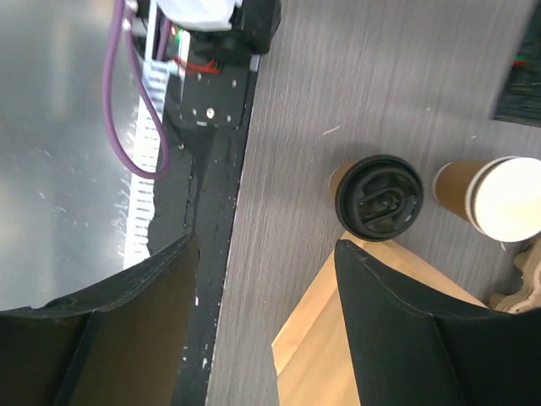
**Question:** right shift needed to reach the black lid seen at (378, 202)?
**Answer:** Yes.

**Question:** What's the along-axis gap between the gripper tips and the black lid seen at (378, 202) (m)?
**Answer:** The forward distance from the fingertips along the tool axis to the black lid seen at (378, 202) is 0.125 m.

